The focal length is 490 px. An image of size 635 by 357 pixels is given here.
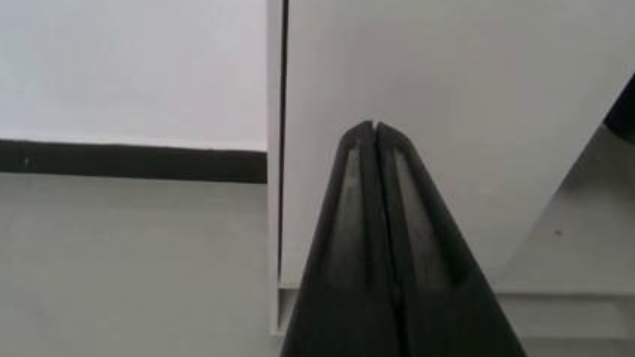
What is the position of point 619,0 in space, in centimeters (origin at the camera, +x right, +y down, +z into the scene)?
(15.3, -9.0, 23.5)

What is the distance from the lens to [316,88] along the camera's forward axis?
277 millimetres

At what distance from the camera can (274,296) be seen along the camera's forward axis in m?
0.46

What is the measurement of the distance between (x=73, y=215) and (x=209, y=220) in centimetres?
16.3

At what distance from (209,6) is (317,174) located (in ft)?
0.79

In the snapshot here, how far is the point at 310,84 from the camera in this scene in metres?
0.28

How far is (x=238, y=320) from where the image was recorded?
0.53 metres

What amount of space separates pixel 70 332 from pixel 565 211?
21.27 inches

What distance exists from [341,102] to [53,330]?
1.385 feet

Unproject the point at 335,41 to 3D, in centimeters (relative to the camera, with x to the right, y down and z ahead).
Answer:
(1.0, -7.4, 25.5)

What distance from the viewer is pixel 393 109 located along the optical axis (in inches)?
11.31

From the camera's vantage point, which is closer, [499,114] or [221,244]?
[499,114]

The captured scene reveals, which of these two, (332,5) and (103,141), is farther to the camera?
(103,141)

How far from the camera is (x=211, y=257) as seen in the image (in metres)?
0.57

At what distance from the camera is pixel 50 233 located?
0.58 metres

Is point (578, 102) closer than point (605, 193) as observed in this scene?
Yes

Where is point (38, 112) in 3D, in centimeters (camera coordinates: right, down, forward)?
(-32.2, -7.6, 56.1)

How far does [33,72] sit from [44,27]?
0.197 ft

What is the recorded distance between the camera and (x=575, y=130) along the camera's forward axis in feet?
0.98

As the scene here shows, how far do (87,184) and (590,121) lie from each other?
565mm

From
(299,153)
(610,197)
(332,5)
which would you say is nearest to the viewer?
(332,5)

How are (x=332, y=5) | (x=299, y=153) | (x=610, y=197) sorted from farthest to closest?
(x=610, y=197)
(x=299, y=153)
(x=332, y=5)

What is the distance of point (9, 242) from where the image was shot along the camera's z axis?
569 millimetres
